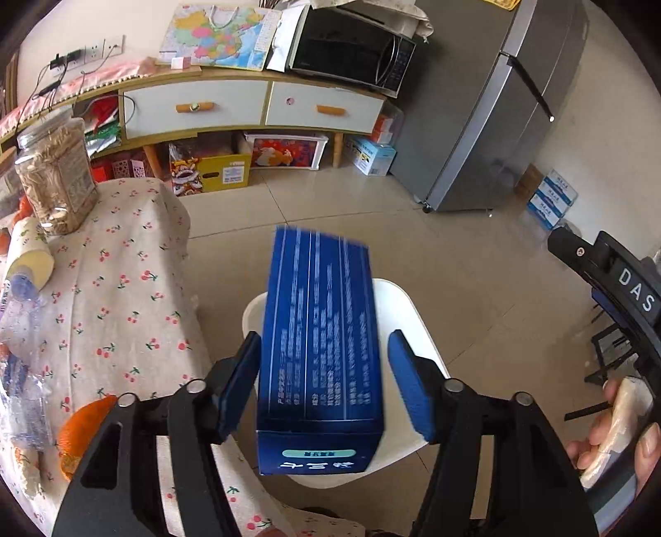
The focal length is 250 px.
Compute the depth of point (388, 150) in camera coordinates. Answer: 107.1 cm
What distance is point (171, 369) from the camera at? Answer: 16.2 cm
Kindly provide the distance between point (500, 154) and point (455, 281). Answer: 68.2 cm
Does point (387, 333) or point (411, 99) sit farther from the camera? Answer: point (411, 99)
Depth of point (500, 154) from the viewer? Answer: 88.3 cm
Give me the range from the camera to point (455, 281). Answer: 82.4 cm
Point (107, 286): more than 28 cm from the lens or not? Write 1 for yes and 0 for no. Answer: 0
